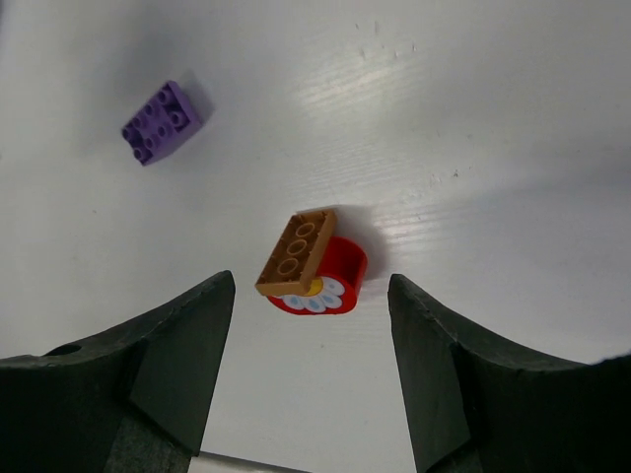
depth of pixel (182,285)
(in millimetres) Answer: About 339 mm.
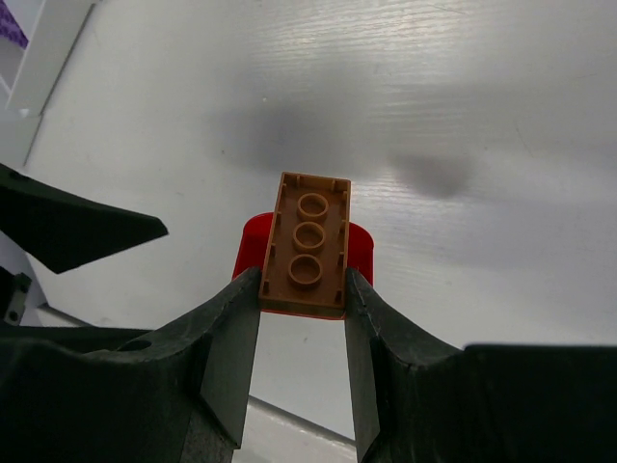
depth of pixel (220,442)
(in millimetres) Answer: About 87 mm.
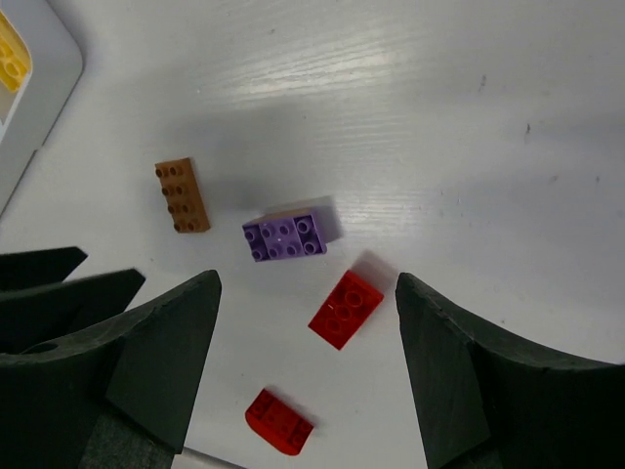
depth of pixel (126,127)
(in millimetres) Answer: About 329 mm.
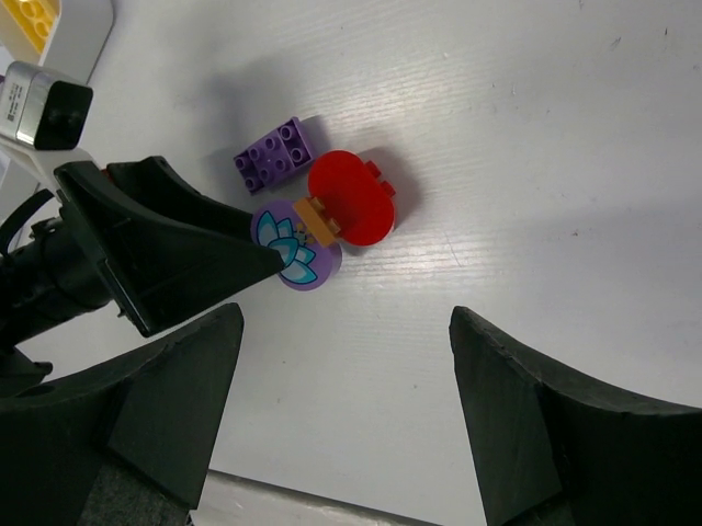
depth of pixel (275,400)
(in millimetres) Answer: About 409 mm.
